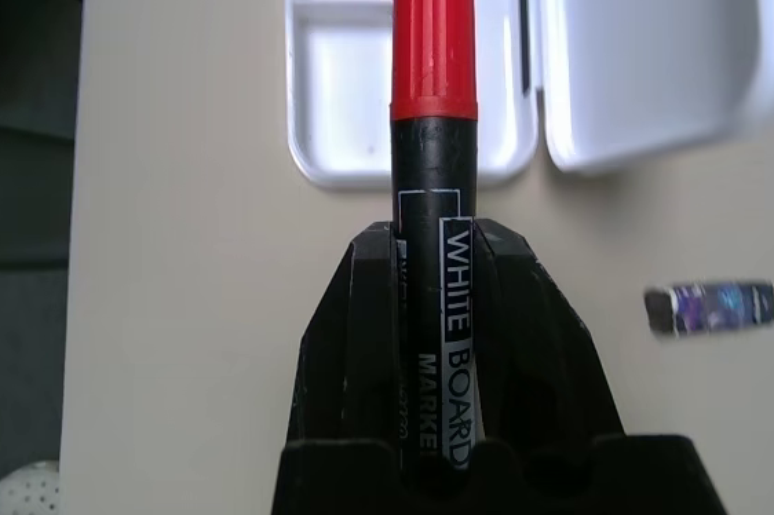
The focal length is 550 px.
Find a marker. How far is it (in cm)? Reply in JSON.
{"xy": [433, 30], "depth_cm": 11.0}
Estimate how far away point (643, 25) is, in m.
0.155
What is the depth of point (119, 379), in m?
0.187
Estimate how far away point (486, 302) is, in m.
0.098
